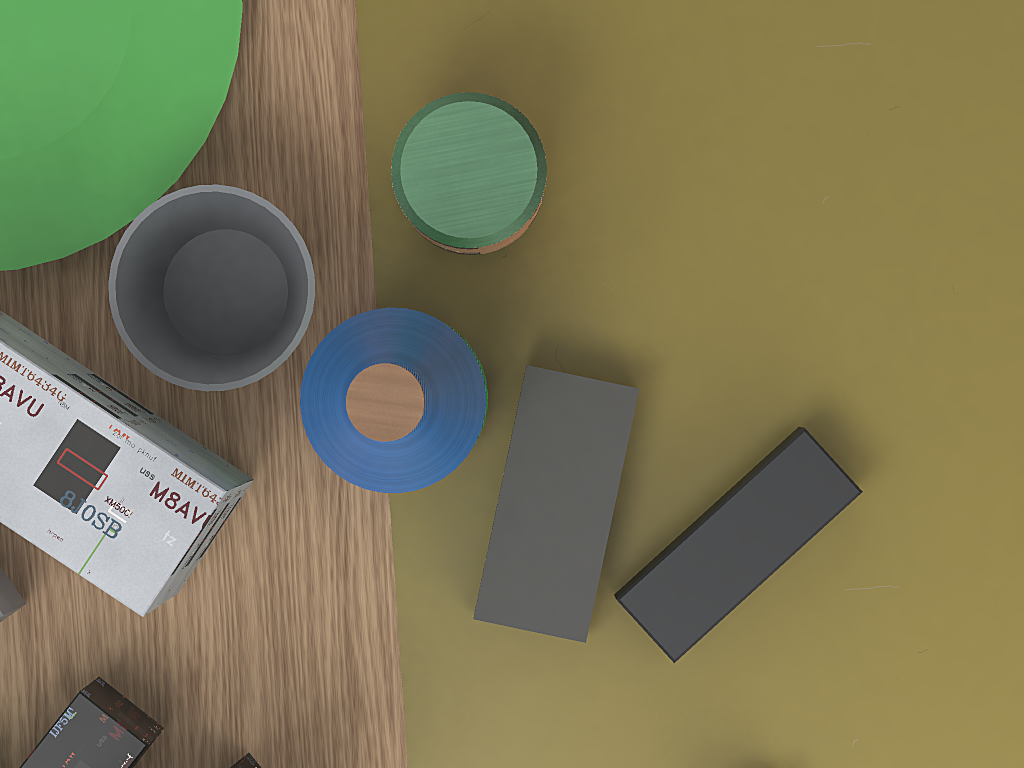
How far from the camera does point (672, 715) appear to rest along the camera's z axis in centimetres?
203.7

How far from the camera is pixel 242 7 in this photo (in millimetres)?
2011

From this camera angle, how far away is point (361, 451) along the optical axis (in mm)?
1816

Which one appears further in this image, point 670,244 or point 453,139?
point 670,244

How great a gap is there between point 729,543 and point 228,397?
23.6cm

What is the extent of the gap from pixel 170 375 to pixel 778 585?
29.9cm

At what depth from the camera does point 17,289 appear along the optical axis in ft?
6.678

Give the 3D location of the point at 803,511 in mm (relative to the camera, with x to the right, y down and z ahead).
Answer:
(128, 56, 1993)

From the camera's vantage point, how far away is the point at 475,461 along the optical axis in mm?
2036

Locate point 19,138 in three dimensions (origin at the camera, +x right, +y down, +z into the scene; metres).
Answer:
(-0.221, -0.110, 2.031)

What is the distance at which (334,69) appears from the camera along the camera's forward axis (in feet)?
6.677

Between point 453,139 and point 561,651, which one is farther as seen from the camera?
point 561,651

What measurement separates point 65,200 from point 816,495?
1.179 feet

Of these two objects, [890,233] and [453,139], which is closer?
[453,139]

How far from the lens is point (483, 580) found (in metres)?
1.997

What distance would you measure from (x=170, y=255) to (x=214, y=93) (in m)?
0.075

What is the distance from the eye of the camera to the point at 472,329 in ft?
6.681
